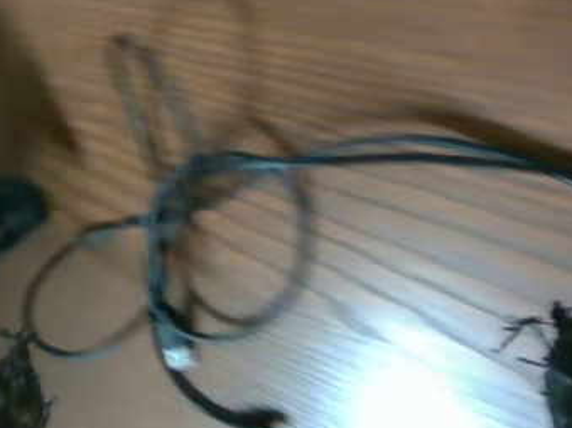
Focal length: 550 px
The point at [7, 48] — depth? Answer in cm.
35.5 cm
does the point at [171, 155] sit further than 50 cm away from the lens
no
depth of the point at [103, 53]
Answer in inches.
12.4 in
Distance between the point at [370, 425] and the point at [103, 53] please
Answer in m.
0.250 m
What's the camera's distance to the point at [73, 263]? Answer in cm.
35.1 cm
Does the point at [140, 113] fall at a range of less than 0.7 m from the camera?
yes
